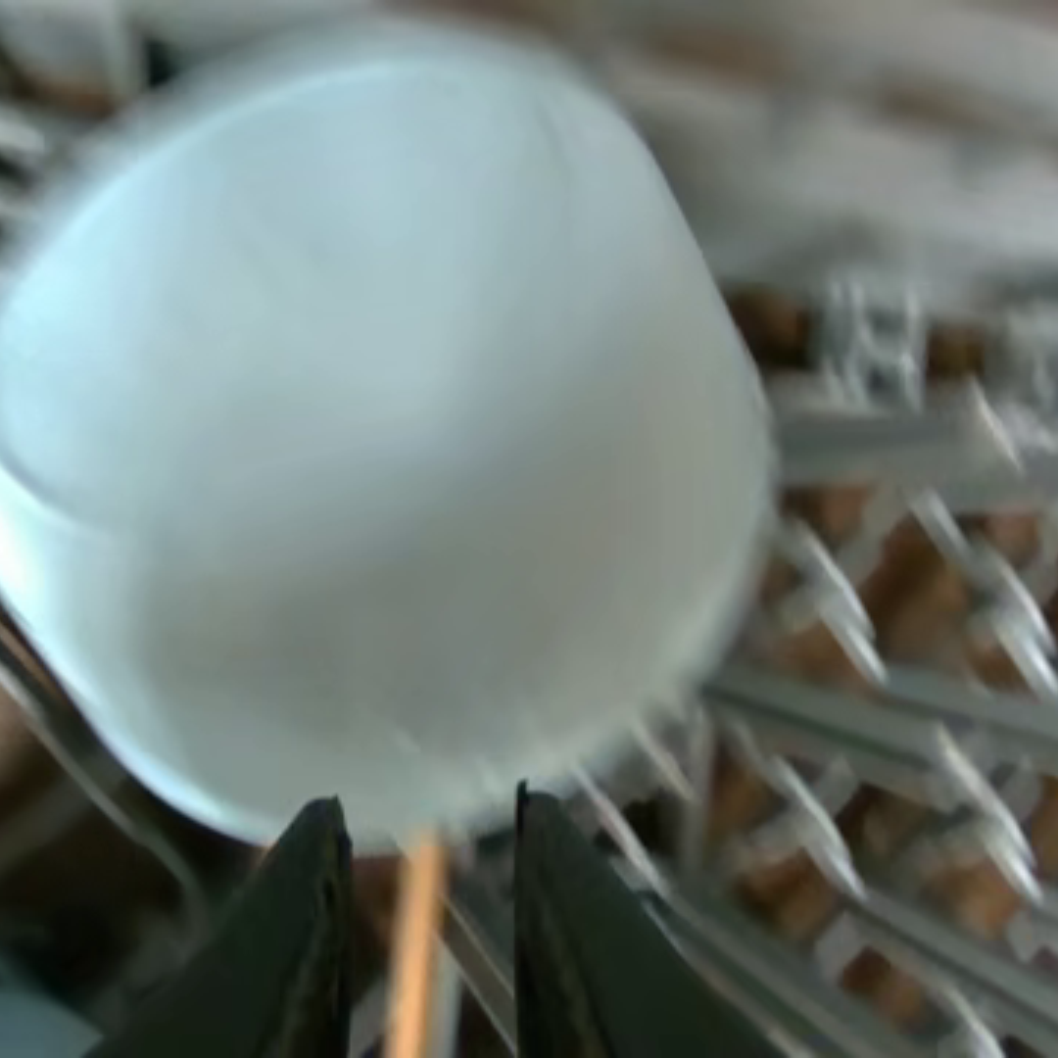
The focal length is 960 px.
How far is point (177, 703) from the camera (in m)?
0.120
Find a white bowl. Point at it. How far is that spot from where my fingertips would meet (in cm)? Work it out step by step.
Where the fingertips would meet: pixel (409, 874), depth ≈ 9.5 cm
White bowl: pixel (360, 442), depth ≈ 11.7 cm
Forward = object depth - fingertip depth = 11.7 - 9.5 = 2.2 cm
Right of the fingertips ≈ -0.6 cm
Down from the fingertips ≈ -4.5 cm
Distance = √(forward² + right² + down²) = √(2.2² + (-0.6)² + (-4.5)²) = 5.0 cm
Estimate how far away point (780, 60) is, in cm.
14.6
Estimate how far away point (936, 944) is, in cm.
21.2
